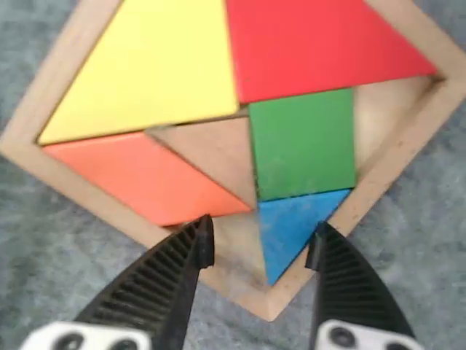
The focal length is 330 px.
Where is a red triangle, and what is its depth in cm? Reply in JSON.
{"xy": [320, 43], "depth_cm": 11.7}
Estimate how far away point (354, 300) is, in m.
0.085
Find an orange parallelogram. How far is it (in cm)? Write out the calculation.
Pixel: (145, 178)
Edges: (128, 205), (166, 148)
Size in the image = sqrt((166 - 128)^2 + (205 - 148)^2) = 69 px
True size: about 2.8 cm
Depth = focal length * true size / size in the image = 330 * 2.8 / 69 = 13.4 cm
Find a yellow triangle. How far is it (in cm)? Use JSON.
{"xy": [153, 65], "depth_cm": 12.1}
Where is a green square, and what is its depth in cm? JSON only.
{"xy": [303, 142], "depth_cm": 12.5}
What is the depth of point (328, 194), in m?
0.129
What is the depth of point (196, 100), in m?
0.123
